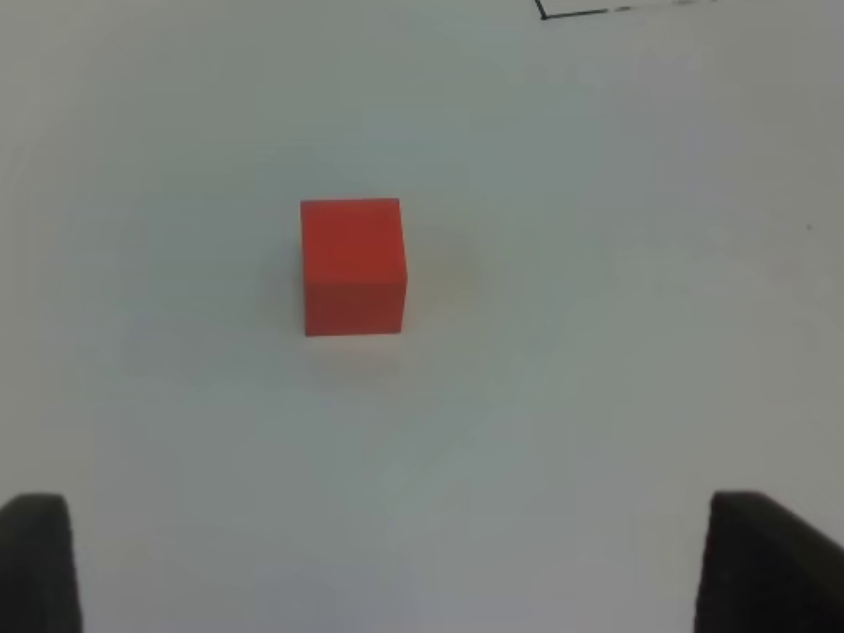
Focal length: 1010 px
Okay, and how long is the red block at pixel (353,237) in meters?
0.053 meters

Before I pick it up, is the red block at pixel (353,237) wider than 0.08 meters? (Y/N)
N

